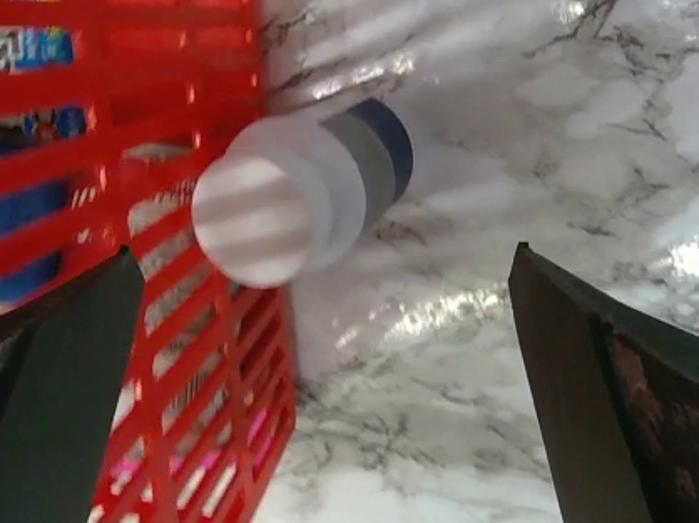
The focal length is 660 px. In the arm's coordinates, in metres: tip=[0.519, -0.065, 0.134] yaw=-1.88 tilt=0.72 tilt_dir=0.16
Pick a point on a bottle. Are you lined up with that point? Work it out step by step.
Bottle: at (300, 184)
Where the gripper would land if lowered straight down: (443, 164)
Error right in the picture ≈ -0.019 m
Error up in the picture ≈ 0.011 m, after correcting for the viewing angle (in raw pixels, the point is below the landing spot)
Picture right, in the arm's axes = (cos(yaw), sin(yaw)) = (cos(-1.88), sin(-1.88)) = (-0.304, -0.953)
Picture up, in the arm's axes = (-sin(yaw), cos(yaw)) = (0.953, -0.304)
Move = error right * picture right + error up * picture up = -0.019 * (-0.304, -0.953) + 0.011 * (0.953, -0.304) = (0.016, 0.015) m
New position = tip + move = (0.519, -0.065) + (0.016, 0.015) = (0.535, -0.050) m
Distance to move = sqrt(0.016^2 + 0.015^2) = 0.022 m
Lined up (within 0.02 m)? 0.022 >= 0.02, so no
